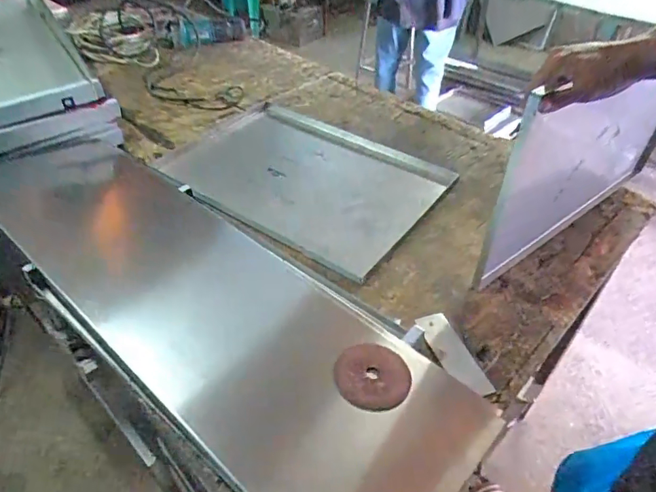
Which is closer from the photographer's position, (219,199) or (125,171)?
(219,199)

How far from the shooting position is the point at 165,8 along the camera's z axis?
1423 millimetres

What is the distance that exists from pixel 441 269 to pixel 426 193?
0.21m

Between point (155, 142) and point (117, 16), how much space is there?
0.75 metres

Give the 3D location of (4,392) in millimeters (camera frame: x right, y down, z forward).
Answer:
(-924, 420, 1387)

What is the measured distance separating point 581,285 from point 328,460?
1096 millimetres

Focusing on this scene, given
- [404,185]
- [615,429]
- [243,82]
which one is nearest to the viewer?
[404,185]

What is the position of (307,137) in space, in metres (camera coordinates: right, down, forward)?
(-0.046, -0.240, 1.075)

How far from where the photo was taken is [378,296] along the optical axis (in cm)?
73.0

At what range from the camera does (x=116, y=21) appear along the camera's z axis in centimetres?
157.9

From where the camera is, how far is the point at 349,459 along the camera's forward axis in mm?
1551

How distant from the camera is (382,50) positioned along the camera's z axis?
90.65 inches

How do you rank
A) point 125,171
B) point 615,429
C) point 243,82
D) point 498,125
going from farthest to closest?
1. point 498,125
2. point 615,429
3. point 243,82
4. point 125,171

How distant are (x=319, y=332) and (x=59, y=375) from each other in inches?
30.84

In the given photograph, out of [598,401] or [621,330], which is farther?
[621,330]

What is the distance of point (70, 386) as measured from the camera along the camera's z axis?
1448 mm

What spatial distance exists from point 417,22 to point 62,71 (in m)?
1.77

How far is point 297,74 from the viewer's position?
1.34 meters

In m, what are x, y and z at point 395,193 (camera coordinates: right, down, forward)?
(0.131, -0.101, 0.941)

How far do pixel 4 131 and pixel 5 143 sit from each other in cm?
3.3

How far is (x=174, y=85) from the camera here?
123.6 cm

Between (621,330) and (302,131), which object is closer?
(302,131)

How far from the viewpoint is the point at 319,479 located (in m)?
1.56
